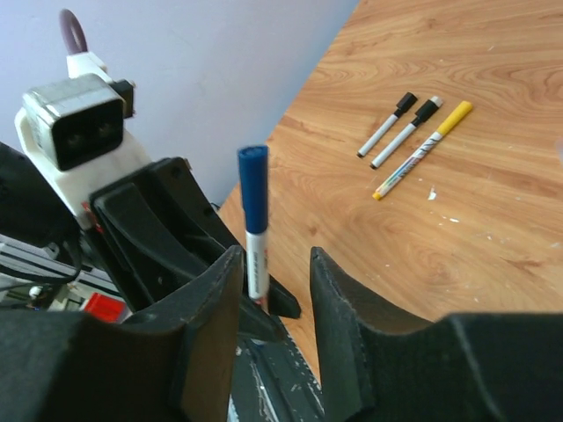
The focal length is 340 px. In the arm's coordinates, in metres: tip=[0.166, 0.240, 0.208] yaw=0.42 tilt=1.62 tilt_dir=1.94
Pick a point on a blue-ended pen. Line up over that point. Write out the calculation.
Blue-ended pen: at (252, 157)
Where the gripper would land: (470, 370)
Offset right in the image ≈ 0.029 m, ignoring height (the point only appears left of the landing spot because of the viewpoint)
Offset up in the image ≈ 0.012 m
Image right, in the arm's axes = (cos(yaw), sin(yaw)) = (cos(0.42), sin(0.42)) = (0.913, 0.408)
Image up, in the arm's axes = (-sin(yaw), cos(yaw)) = (-0.408, 0.913)
Move = offset right × image right + offset up × image up = 0.029 × (0.913, 0.408) + 0.012 × (-0.408, 0.913) = (0.022, 0.023) m
New position = tip + move = (0.166, 0.240) + (0.022, 0.023) = (0.188, 0.263) m
Length of the move = √(0.022² + 0.023²) = 0.032 m
Lined up before moving (within 0.02 m)? 0.032 ≥ 0.02, so no
